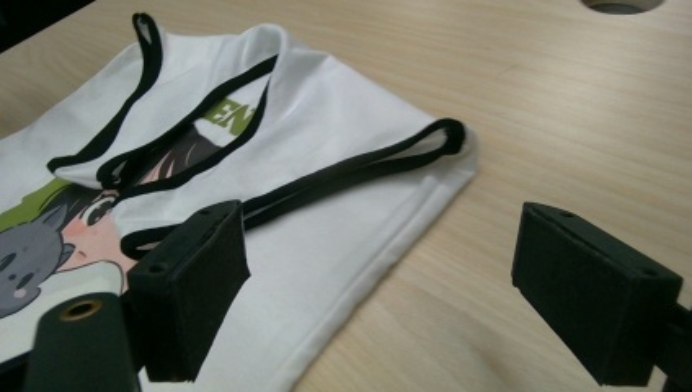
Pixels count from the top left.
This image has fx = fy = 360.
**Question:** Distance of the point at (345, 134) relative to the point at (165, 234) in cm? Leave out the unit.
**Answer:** 11.1

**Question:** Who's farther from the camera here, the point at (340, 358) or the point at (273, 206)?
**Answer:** point at (273, 206)

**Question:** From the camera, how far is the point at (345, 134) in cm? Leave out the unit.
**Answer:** 21.0

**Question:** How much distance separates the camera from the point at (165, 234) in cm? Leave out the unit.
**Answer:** 18.0

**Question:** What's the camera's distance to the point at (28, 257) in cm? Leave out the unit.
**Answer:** 20.5

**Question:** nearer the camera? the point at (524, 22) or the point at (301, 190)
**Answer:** point at (301, 190)

